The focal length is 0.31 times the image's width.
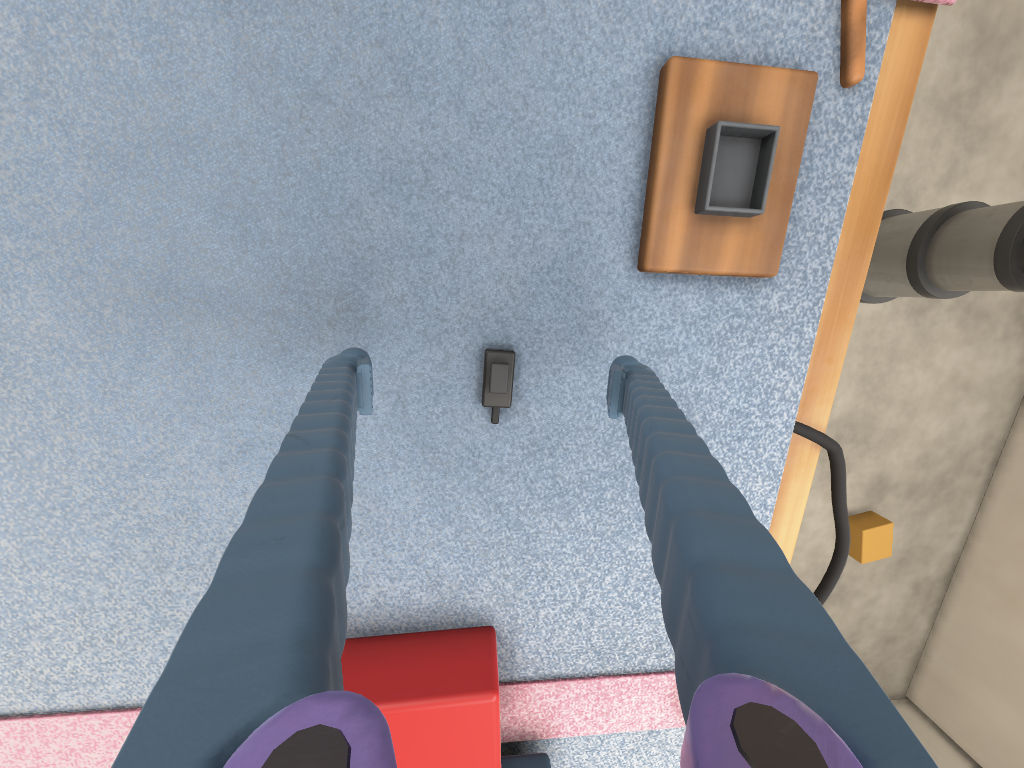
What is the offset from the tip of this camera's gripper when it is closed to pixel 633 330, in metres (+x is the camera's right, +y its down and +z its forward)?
(0.139, -0.050, 0.062)

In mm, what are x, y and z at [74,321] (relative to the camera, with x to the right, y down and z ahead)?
(-382, -55, 316)

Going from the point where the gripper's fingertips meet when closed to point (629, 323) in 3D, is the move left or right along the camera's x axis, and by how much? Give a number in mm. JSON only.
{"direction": "right", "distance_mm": 134}

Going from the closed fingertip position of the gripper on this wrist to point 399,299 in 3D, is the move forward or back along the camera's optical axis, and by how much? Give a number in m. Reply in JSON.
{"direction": "forward", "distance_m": 0.034}

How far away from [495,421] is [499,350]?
74 millimetres

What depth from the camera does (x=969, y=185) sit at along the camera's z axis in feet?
3.611

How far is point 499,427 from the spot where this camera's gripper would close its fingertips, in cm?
8.9

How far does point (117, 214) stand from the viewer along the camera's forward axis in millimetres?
299

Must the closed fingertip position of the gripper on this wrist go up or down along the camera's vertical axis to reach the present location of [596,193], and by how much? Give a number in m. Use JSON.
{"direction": "up", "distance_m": 0.170}

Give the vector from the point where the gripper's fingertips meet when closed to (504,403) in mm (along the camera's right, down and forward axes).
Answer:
(8, 23, 57)

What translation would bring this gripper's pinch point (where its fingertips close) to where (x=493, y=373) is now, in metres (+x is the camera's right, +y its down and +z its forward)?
(-0.002, -0.006, 0.040)

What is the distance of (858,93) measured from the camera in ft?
1.084

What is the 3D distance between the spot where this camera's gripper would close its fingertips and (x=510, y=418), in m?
0.084

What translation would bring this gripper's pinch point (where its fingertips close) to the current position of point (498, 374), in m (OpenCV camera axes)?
(0.003, -0.005, 0.041)

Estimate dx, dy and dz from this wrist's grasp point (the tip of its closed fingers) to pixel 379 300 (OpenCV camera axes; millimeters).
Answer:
(-107, -74, 33)

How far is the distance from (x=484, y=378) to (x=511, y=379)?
0.026 meters

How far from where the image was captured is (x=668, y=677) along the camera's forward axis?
479 mm

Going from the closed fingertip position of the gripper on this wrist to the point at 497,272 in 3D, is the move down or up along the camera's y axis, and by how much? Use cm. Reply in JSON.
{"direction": "up", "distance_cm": 10.1}

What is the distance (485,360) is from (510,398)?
0.149 ft

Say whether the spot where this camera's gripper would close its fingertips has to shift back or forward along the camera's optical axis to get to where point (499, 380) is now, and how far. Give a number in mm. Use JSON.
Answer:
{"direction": "forward", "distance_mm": 42}
